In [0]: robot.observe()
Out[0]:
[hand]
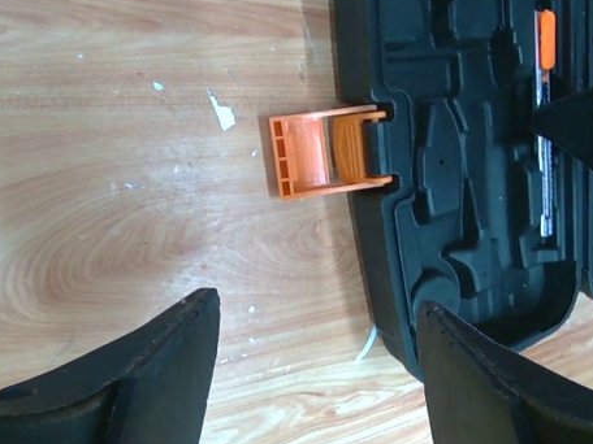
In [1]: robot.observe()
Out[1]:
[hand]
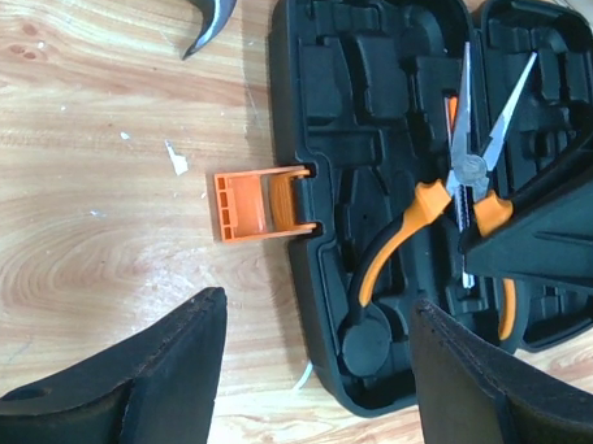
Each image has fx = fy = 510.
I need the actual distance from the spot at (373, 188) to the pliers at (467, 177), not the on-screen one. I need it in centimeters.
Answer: 7.4
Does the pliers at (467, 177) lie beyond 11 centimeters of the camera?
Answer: Yes
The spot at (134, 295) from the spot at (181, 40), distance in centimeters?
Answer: 13.1
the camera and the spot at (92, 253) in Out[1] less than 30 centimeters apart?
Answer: Yes
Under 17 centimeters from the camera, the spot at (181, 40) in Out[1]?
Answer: No
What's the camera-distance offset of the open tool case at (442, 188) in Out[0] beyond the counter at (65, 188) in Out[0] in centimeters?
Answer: 6.1
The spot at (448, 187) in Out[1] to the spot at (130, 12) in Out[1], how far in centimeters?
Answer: 17.8
